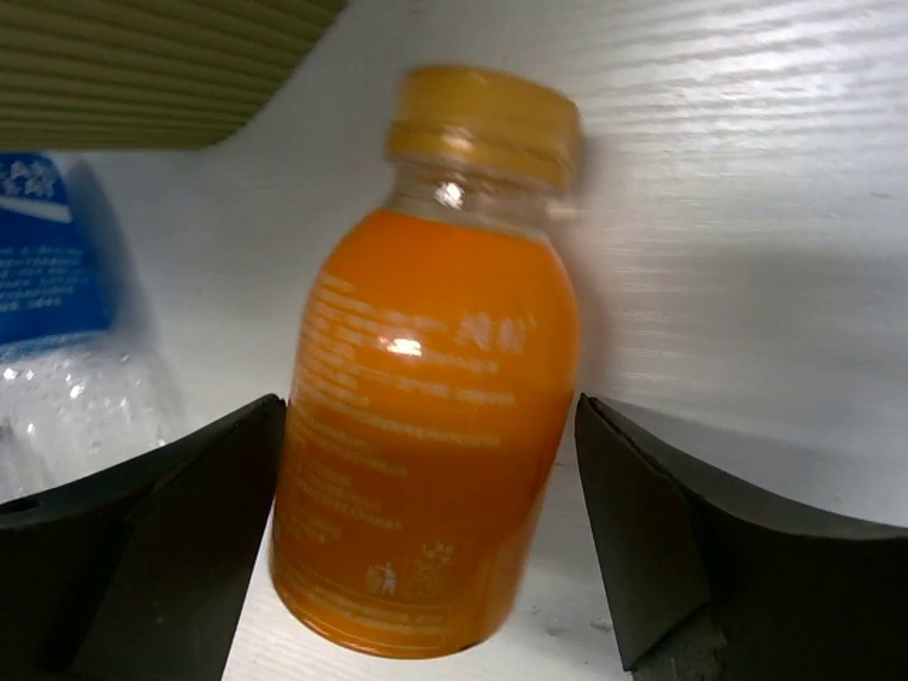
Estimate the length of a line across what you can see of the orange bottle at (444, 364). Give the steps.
Real size ~ 5.9 cm
Edges: (299, 341), (573, 386)
Apparent size = sqrt((573 - 299)**2 + (386 - 341)**2) = 278 px
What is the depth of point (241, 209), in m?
0.185
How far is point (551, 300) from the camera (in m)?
0.113
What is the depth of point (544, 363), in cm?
11.0
